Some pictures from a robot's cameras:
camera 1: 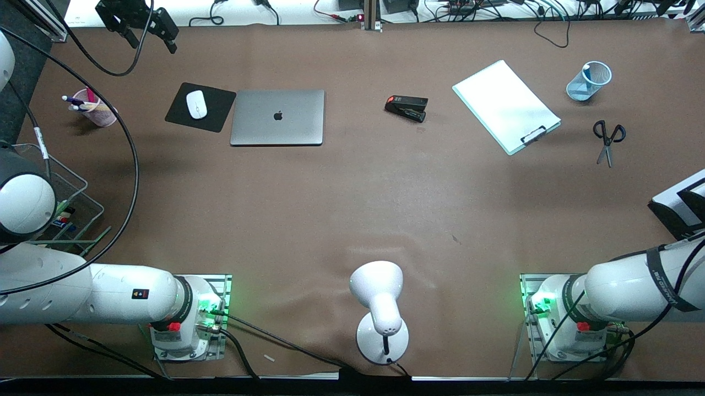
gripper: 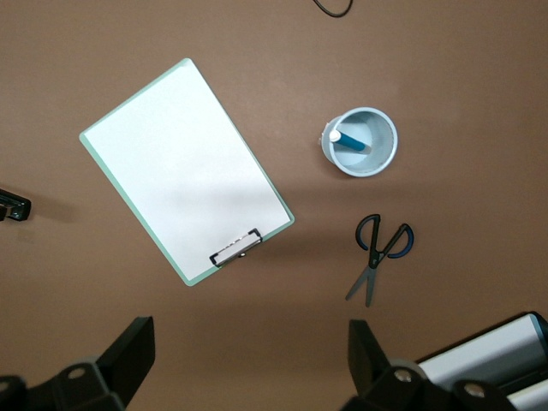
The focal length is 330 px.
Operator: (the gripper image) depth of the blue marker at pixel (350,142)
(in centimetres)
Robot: 45.4
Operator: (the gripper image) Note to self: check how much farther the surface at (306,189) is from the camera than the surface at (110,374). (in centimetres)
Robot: 43.1
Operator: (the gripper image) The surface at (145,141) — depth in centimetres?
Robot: 53.1
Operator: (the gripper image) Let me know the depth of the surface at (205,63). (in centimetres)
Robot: 51.0
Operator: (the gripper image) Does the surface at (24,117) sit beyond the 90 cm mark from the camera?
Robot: No
